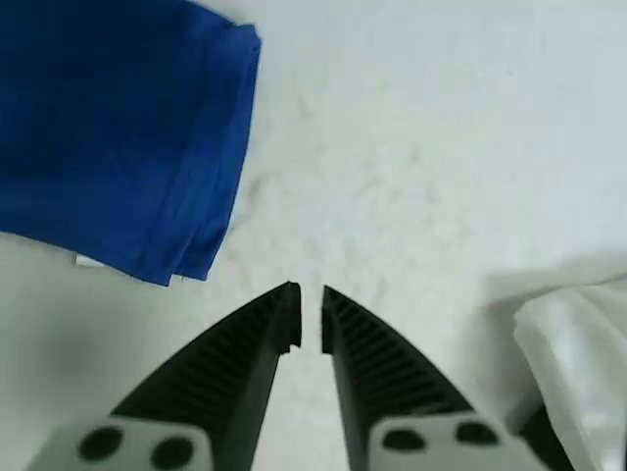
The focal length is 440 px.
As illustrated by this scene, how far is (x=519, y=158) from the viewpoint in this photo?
235 mm

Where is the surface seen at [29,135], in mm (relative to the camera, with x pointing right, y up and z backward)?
(-154, 52, -231)

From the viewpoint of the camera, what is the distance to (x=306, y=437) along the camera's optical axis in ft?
0.842

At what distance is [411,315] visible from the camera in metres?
0.246

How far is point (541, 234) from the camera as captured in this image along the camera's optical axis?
9.44 inches

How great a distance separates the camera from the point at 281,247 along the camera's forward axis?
0.241 metres

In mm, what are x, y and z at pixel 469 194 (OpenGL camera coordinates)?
(78, 22, -237)

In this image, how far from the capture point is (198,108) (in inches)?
8.95

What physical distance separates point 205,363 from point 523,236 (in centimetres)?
19.8

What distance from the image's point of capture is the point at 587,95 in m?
0.231

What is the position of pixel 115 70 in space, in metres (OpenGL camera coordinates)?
(-0.107, 0.084, -0.226)

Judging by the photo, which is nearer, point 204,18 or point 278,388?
point 204,18

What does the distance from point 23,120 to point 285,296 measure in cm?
19.5

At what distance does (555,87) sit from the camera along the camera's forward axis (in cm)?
23.1

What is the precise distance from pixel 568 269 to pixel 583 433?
0.281 ft

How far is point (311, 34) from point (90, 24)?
11.1cm

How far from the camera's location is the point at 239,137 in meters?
0.231

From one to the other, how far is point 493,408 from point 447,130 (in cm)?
15.8

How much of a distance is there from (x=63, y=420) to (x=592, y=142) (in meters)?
0.332
